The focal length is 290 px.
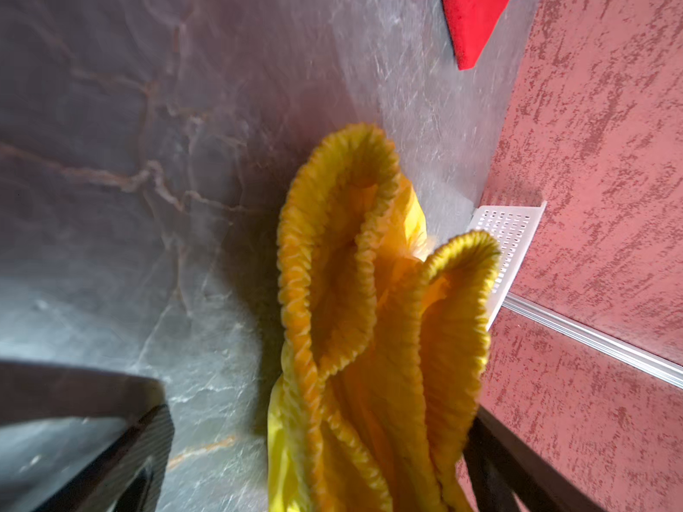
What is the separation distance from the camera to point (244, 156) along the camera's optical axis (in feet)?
0.280

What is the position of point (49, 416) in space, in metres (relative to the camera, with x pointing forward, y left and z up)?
(0.064, 0.071, -0.036)

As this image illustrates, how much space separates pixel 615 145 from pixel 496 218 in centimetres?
18.5

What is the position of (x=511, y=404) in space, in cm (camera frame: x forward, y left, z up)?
(79.2, -42.9, -35.4)

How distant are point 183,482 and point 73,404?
78 mm

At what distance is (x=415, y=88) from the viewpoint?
16.9cm

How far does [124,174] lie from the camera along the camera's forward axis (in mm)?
60

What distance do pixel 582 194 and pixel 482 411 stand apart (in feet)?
1.997

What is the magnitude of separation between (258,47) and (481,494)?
5.20 inches

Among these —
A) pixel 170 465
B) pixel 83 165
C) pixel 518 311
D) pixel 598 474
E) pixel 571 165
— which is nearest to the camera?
pixel 83 165

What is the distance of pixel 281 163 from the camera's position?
0.329 feet

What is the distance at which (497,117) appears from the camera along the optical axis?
43.9 cm

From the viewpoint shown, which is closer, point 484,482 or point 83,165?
point 83,165

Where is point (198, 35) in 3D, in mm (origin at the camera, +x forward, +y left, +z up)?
(62, 32, 47)

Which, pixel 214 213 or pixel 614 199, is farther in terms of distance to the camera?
pixel 614 199

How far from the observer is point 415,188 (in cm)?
24.2

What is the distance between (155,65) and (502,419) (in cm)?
94.5

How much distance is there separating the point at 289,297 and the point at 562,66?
0.533m

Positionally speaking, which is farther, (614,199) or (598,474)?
(598,474)

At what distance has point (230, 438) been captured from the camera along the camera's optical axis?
0.142m

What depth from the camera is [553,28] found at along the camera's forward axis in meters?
0.404

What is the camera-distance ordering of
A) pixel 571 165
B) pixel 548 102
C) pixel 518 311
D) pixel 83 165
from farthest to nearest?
pixel 518 311, pixel 571 165, pixel 548 102, pixel 83 165

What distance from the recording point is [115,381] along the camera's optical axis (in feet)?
0.250
